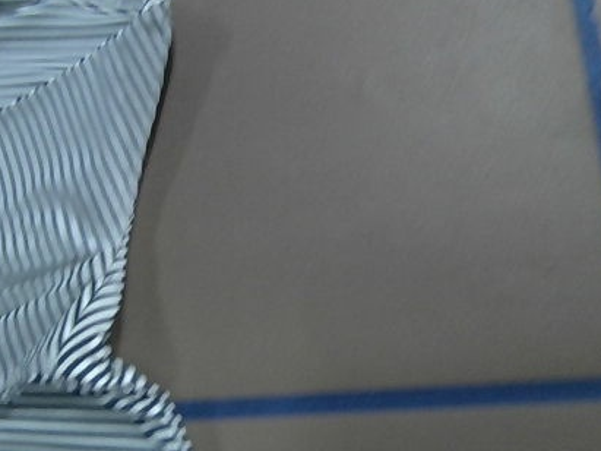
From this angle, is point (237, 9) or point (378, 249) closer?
point (378, 249)

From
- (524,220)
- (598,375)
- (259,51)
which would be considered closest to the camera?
(598,375)

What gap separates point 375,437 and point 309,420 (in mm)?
29

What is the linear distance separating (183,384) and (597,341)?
18.2cm

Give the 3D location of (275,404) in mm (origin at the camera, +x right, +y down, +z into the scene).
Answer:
(-11, 81, 304)

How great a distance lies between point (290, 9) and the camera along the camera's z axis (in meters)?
0.36

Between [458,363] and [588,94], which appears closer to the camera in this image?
[458,363]

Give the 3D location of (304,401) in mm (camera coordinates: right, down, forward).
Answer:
(2, 79, 302)

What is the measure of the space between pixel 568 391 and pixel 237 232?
0.531ft

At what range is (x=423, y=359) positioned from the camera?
0.30m

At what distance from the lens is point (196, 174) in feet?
1.12

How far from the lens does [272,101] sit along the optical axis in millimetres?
347

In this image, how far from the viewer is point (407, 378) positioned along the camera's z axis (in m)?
0.30

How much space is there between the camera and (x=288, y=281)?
31.9cm

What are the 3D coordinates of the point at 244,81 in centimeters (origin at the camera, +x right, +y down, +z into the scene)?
(-2.9, -7.4, 35.3)

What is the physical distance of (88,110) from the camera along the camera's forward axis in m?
0.36

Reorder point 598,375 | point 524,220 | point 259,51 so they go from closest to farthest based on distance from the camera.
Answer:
point 598,375
point 524,220
point 259,51

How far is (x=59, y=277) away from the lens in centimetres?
33.0

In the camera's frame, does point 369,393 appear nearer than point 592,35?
Yes

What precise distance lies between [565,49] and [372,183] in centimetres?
10.7

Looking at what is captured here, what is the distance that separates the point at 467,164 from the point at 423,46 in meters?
0.07

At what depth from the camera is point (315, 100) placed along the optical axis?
34.3 centimetres

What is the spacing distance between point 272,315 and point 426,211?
86mm
